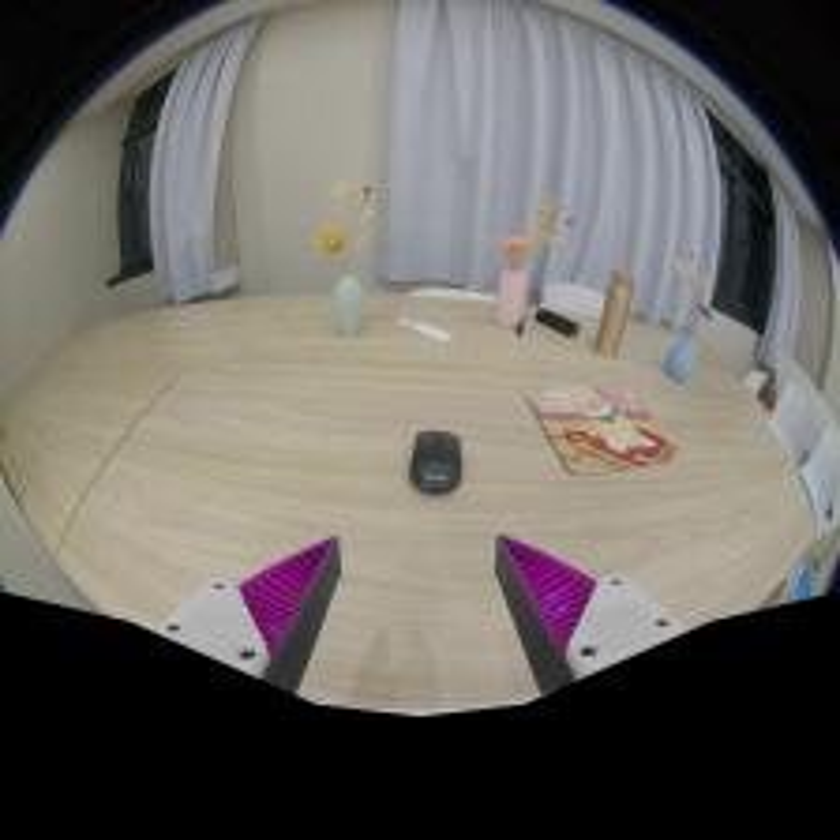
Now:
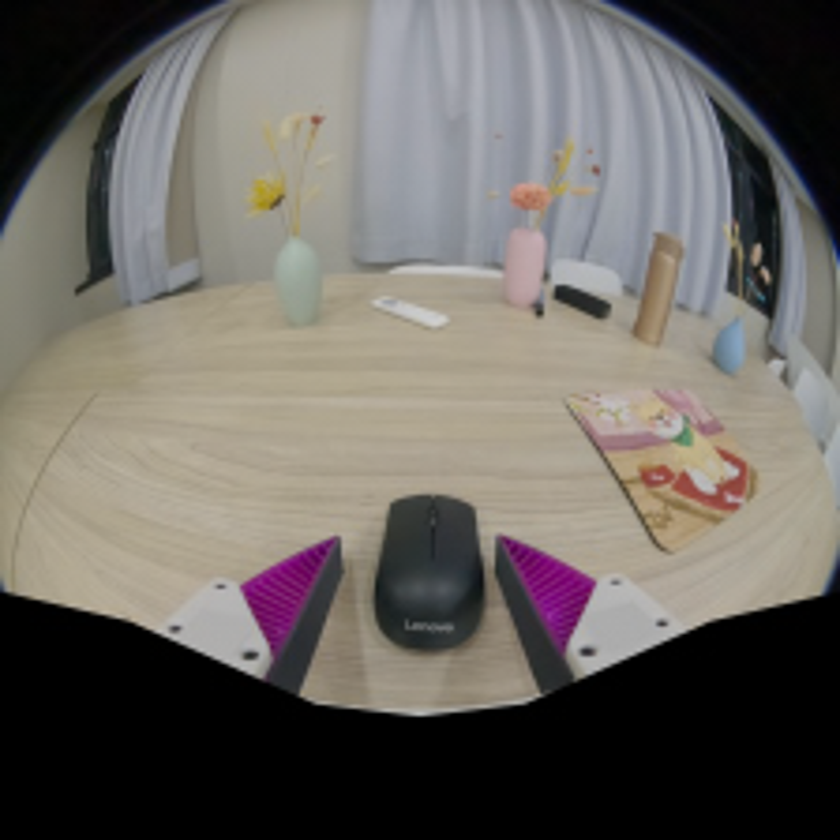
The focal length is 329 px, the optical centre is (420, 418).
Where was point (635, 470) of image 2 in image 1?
[561, 431]
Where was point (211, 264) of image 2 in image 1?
[250, 272]
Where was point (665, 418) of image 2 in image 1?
[596, 405]
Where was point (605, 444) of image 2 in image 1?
[544, 416]
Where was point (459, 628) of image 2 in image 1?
[448, 480]
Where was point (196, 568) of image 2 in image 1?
[305, 467]
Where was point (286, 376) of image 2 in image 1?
[346, 369]
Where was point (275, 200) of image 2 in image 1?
[336, 246]
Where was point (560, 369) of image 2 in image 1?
[525, 372]
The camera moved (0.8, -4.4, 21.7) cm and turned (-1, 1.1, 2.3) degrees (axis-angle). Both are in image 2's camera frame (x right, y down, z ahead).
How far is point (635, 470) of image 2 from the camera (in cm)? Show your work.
In image 1: (561, 431)
Lens distortion: too large to triangulate
Depth by eye ≈ 24.9 cm
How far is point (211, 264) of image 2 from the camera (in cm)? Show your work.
In image 1: (250, 272)
Lens distortion: too large to triangulate
Depth by eye ≈ 101.0 cm
